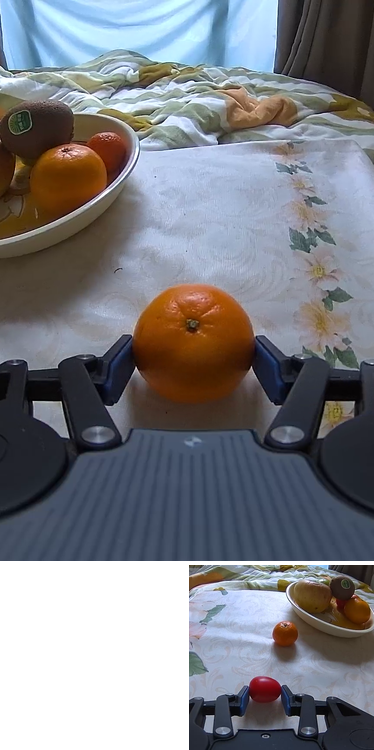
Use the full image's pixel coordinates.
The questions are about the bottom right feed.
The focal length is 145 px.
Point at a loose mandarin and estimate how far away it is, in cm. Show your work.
Position in the image: (285, 633)
Endpoints: (272, 633), (298, 633)
Apparent span = 298 - 272 = 26 px
Actual span: about 3.6 cm
Distance from the camera = focal length * actual span / apparent span = 145 * 3.6 / 26 = 20.1 cm
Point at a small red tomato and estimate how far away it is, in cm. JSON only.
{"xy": [265, 689], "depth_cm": 13.3}
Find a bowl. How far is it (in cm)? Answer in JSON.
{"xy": [333, 631], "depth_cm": 20.1}
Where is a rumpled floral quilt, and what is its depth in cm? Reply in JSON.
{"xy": [227, 573], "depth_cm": 73.7}
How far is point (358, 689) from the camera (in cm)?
16.5
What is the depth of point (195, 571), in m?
0.76
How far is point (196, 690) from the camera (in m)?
0.17
